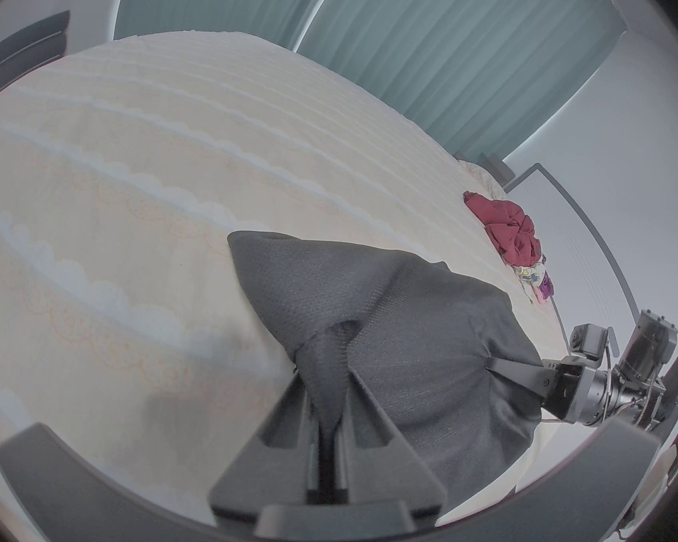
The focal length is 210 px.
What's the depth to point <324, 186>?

about 192 mm

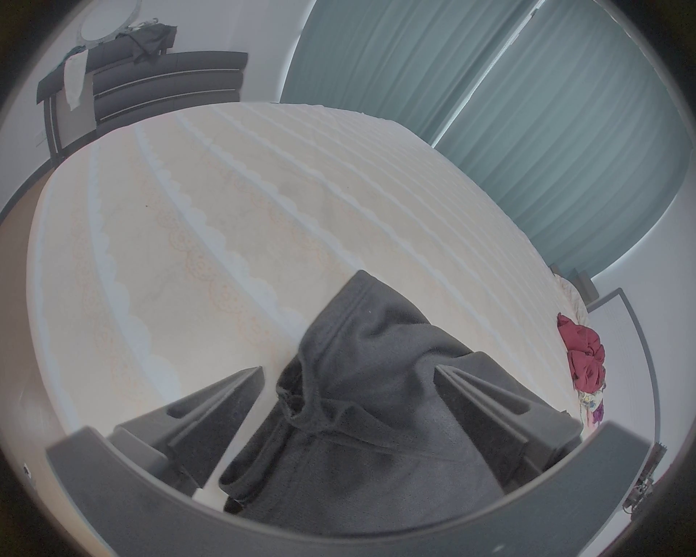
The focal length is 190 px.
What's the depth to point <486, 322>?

about 205 mm

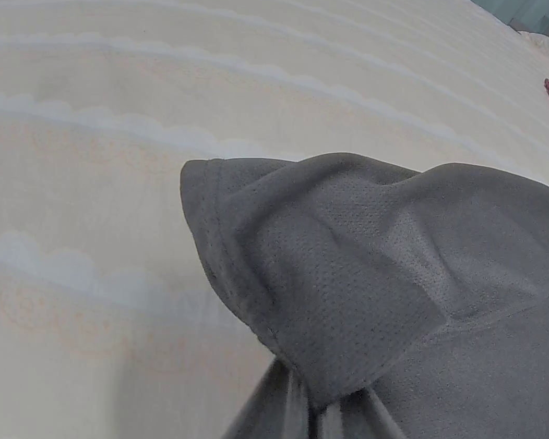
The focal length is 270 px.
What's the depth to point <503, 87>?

about 291 mm

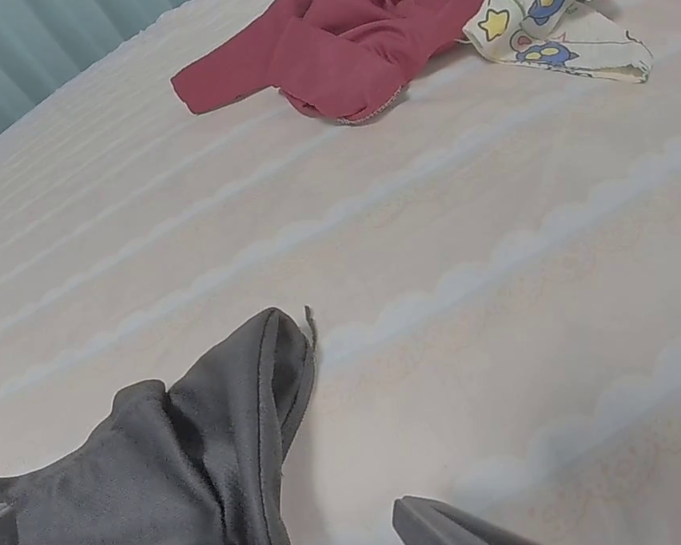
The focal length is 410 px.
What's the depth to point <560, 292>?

about 171 mm

